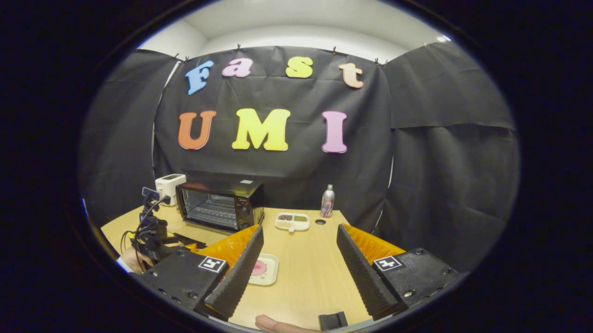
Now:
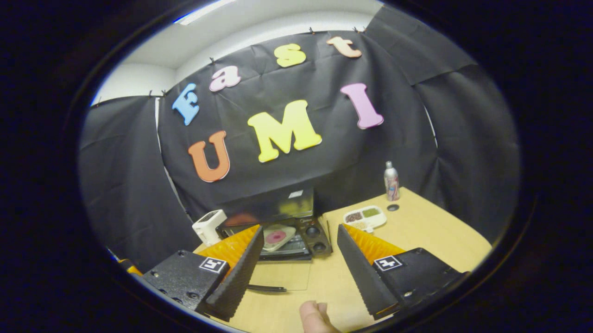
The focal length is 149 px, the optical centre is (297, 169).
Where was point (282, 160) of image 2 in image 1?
[249, 153]
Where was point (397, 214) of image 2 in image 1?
[320, 227]
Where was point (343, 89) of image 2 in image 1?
[324, 113]
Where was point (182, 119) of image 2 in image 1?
[188, 88]
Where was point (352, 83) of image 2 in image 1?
[336, 110]
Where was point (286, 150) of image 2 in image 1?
[256, 145]
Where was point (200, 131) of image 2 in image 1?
[197, 104]
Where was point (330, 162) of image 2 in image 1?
[285, 168]
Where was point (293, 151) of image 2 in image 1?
[261, 149]
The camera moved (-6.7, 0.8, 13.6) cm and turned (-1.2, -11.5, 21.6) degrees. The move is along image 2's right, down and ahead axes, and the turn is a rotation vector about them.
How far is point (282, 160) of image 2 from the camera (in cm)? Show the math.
Same point in image 1: (249, 153)
Lens distortion: small
With the camera's turn undone = (249, 153) rotated by (1.2, 11.5, -21.6) degrees = (277, 163)
Parallax in x = 277 - 282 = -5 px, too small to triangulate
Estimated depth ≈ 76.8 cm
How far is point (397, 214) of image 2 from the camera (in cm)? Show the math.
Same point in image 1: (320, 227)
Lens distortion: too large to triangulate
Estimated depth ≈ 46.6 cm
